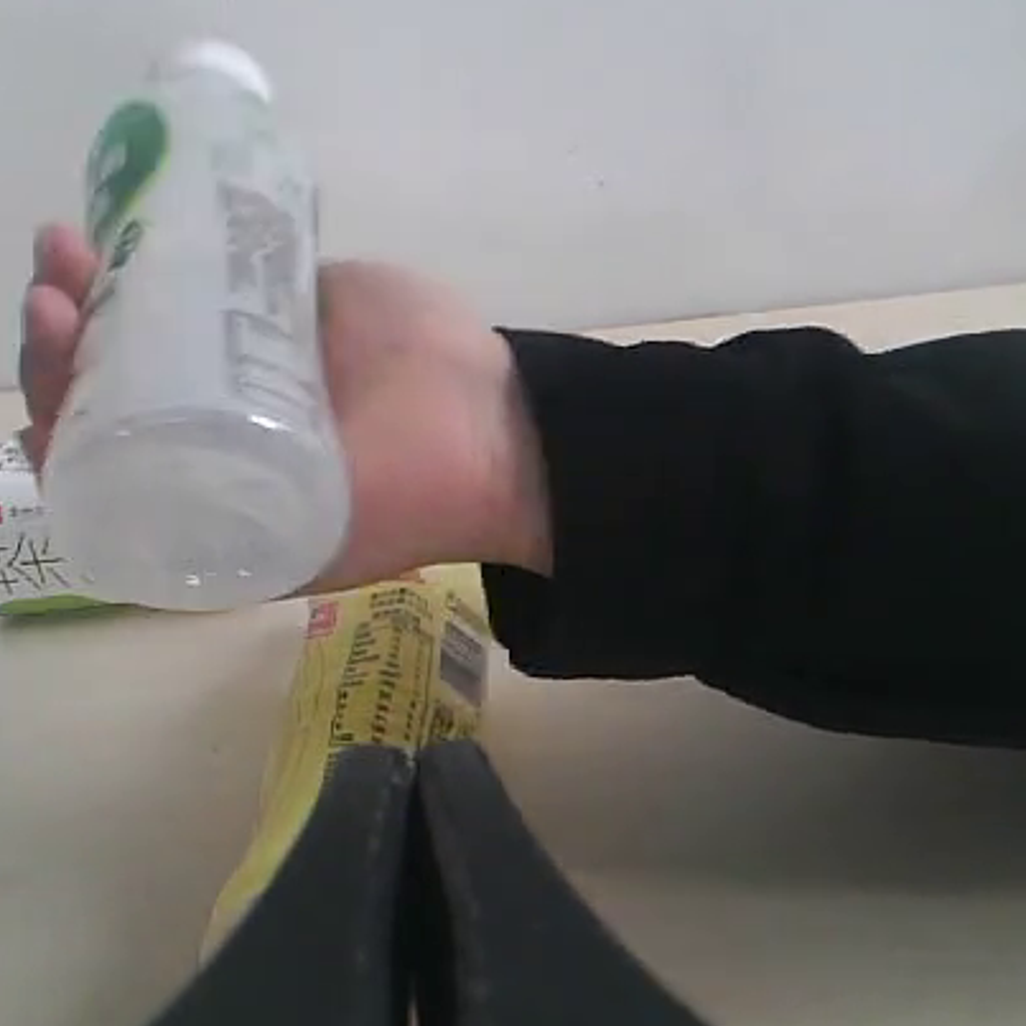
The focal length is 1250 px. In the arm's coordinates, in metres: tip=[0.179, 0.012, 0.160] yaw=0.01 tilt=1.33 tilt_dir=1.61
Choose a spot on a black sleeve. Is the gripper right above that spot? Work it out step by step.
Black sleeve: pixel (945, 538)
Spot straight below the gripper: below the picture
Error right in the picture ~ 0.108 m
Error up in the picture ~ 0.135 m
Picture right, in the arm's axes = (cos(yaw), sin(yaw)) = (cos(0.01), sin(0.01)) = (1.000, 0.010)
Picture up, in the arm's axes = (-sin(yaw), cos(yaw)) = (-0.010, 1.000)
Move = error right * picture right + error up * picture up = 0.108 * (1.000, 0.010) + 0.135 * (-0.010, 1.000) = (0.107, 0.136) m
New position = tip + move = (0.179, 0.012) + (0.107, 0.136) = (0.286, 0.148) m
Length of the move = sqrt(0.107**2 + 0.136**2) = 0.173 m
Lined up (within 0.02 m)? 0.173 >= 0.02, so no
